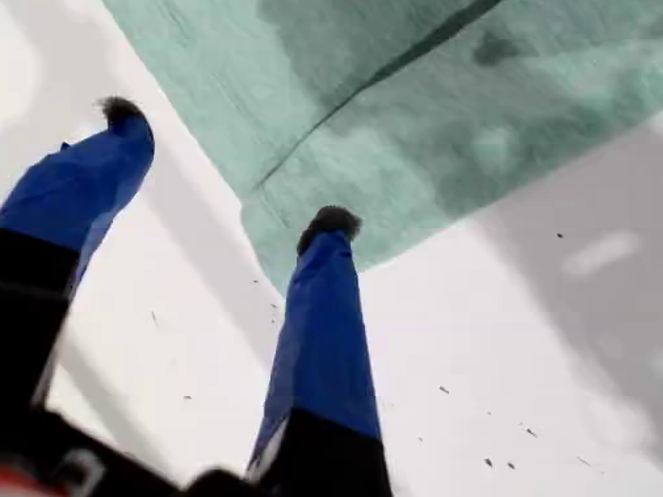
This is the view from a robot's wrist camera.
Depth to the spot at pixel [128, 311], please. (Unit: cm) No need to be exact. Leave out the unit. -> 33
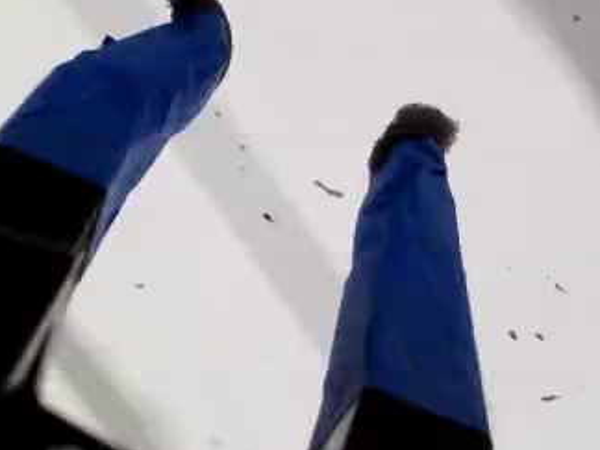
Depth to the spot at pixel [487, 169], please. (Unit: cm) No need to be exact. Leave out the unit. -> 25
